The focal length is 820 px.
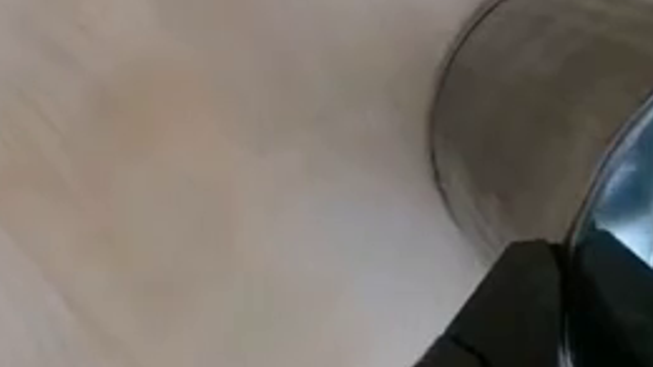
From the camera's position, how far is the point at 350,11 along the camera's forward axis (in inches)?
7.04

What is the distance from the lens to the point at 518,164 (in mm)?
126

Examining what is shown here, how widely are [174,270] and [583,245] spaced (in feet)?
0.364

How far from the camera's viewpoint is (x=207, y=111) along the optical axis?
17.9cm

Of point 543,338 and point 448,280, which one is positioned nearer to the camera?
point 543,338

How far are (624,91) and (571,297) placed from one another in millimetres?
33

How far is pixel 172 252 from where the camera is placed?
7.31 inches

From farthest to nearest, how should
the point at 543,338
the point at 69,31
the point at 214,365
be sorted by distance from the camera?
the point at 214,365
the point at 69,31
the point at 543,338

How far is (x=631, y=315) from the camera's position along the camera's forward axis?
75mm

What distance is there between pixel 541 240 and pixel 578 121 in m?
0.020

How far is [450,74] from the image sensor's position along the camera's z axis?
17.9 cm

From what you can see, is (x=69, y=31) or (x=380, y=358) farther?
(x=380, y=358)

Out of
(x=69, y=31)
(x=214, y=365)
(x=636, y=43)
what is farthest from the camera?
(x=214, y=365)

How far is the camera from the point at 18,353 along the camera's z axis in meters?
0.186

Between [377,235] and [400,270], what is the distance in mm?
11

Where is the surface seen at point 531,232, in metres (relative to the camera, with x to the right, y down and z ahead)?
(0.029, 0.007, 0.112)

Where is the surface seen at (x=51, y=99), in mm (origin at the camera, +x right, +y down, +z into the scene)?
(-53, -17, 175)

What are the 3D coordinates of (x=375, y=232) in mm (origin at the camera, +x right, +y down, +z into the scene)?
(12, 11, 191)

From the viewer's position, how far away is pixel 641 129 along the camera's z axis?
98 mm

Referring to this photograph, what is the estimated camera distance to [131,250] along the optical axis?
184mm

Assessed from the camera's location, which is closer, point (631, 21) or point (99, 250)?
point (631, 21)

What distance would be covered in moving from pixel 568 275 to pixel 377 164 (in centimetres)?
9.9

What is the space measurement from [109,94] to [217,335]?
0.189ft
